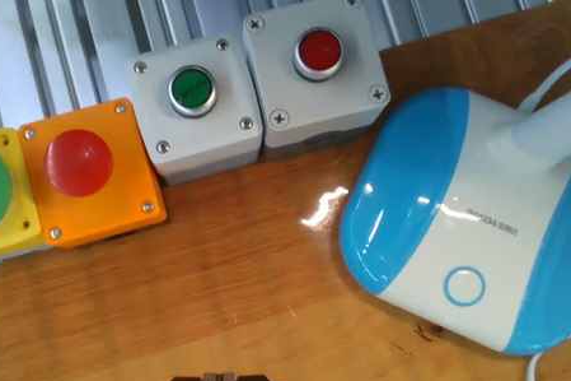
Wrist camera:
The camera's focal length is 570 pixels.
- What would you say the width of the tiny round touch button is in cm?
- 2.5 cm
